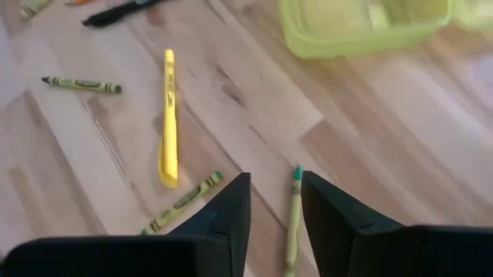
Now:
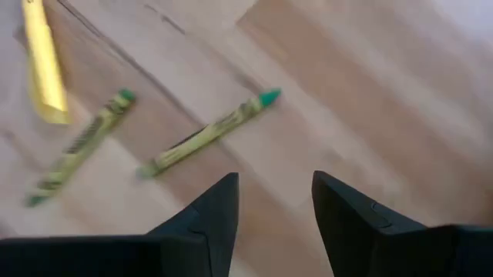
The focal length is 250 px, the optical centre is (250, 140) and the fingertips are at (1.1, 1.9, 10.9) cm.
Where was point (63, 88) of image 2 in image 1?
[177, 163]
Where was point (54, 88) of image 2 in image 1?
[174, 163]
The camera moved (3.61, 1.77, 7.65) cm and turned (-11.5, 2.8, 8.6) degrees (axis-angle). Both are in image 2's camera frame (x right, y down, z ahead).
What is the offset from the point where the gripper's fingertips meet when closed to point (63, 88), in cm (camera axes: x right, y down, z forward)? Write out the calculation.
Match in image 1: (177, 163)
Lens distortion: small
Without the rotation = (177, 163) rotated by (11.5, -2.8, -8.6) degrees = (164, 125)
Disparity in x = 164 - 63 = 101 px
Pixels from centre = 164 - 250 = -86 px
Depth = (focal length * move right - pixels from centre * move ahead) / disparity = (250 * 3.61 - (-86) * 7.65) / 101 = (902.5 - (-657.9)) / 101 = 1560.4 / 101 = 15.4 cm
Right of the camera ~ -11.7 cm
Down from the camera ~ -3.2 cm
Offset = (right, down, depth) - fingertips = (-11.7, -3.2, 15.4) - (1.1, 1.9, 10.9) = (-12.8, -5.1, 4.5) cm
Would the fingertips close on that exact spot? no
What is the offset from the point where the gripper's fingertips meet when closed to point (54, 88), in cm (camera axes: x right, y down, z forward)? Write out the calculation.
Match in image 1: (174, 163)
Lens distortion: small
Without the rotation = (174, 163) rotated by (11.5, -2.8, -8.6) degrees = (161, 125)
Disparity in x = 161 - 54 = 107 px
Pixels from centre = 161 - 250 = -89 px
Depth = (focal length * move right - pixels from centre * move ahead) / disparity = (250 * 3.61 - (-89) * 7.65) / 107 = (902.5 - (-680.85)) / 107 = 1583.35 / 107 = 14.8 cm
Right of the camera ~ -11.8 cm
Down from the camera ~ -3.1 cm
Offset = (right, down, depth) - fingertips = (-11.8, -3.1, 14.8) - (1.1, 1.9, 10.9) = (-12.9, -5.0, 3.9) cm
Would the fingertips close on that exact spot? no
